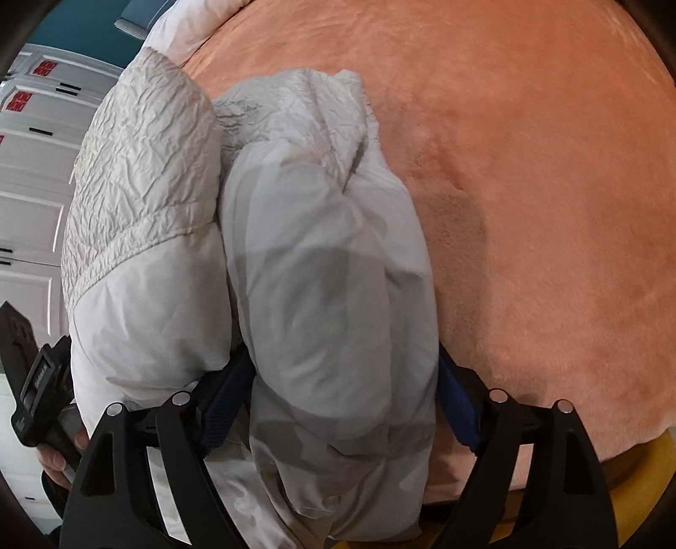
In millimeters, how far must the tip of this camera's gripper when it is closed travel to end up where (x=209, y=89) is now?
392

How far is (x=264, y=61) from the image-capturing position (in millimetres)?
203

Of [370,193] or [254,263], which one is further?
[370,193]

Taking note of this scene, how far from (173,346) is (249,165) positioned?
6.3cm

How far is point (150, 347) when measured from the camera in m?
0.068

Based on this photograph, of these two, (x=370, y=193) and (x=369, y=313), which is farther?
(x=370, y=193)

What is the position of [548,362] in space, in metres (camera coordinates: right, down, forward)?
(0.078, 0.032, 0.069)

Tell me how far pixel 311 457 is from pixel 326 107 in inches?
5.44

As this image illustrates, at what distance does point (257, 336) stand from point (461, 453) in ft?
0.310

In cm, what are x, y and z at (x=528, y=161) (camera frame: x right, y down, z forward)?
(8.2, -4.9, 8.2)

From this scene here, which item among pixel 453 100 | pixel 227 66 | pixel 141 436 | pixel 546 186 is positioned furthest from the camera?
pixel 227 66

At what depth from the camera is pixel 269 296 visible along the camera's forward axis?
0.073 metres

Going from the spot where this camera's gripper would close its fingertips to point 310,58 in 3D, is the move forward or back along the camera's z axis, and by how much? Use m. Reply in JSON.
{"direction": "forward", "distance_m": 0.032}

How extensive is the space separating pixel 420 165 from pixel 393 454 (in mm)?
123

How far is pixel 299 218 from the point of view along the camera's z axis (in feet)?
0.229

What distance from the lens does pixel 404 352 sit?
0.272ft

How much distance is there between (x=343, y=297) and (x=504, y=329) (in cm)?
6.3

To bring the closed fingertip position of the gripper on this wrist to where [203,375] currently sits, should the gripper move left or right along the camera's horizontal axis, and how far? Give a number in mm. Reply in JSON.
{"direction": "left", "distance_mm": 48}

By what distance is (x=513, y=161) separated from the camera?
0.086 m

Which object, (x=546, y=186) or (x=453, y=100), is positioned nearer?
(x=546, y=186)

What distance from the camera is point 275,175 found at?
7.1cm

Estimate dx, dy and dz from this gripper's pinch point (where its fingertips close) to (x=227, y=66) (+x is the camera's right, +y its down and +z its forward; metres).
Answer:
(-0.163, -0.342, 0.135)

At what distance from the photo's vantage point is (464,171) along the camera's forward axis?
0.097 metres

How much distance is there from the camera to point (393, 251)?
88 millimetres

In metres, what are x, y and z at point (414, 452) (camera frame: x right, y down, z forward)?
(0.029, 0.068, 0.080)

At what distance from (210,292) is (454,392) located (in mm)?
86

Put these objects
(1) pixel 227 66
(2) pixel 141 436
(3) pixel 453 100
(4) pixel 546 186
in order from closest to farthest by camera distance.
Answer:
(2) pixel 141 436, (4) pixel 546 186, (3) pixel 453 100, (1) pixel 227 66
